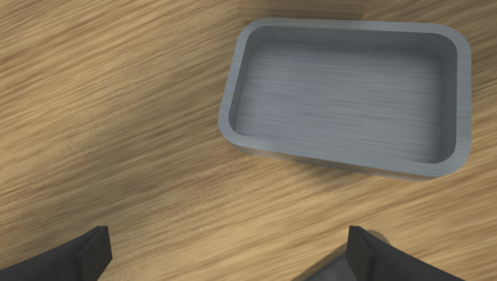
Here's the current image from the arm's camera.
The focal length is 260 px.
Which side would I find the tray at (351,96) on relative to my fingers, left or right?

Right.

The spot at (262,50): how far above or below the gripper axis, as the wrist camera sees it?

0.083m up.

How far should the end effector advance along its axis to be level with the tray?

0.091m.

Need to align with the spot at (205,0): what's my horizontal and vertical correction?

0.030m to the left, then 0.128m up.

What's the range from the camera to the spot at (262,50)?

0.207m.

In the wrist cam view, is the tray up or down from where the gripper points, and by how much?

0.050m up.

